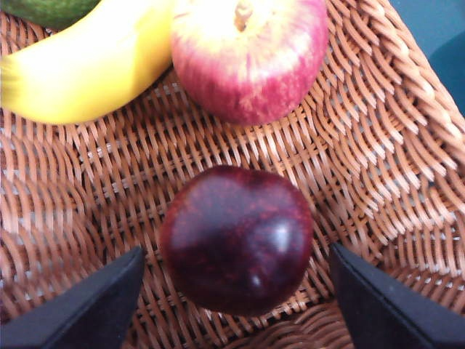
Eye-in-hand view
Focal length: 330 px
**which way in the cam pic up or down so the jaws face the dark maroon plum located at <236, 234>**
Up, in its own frame.

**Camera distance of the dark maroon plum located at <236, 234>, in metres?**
Depth: 0.108m.

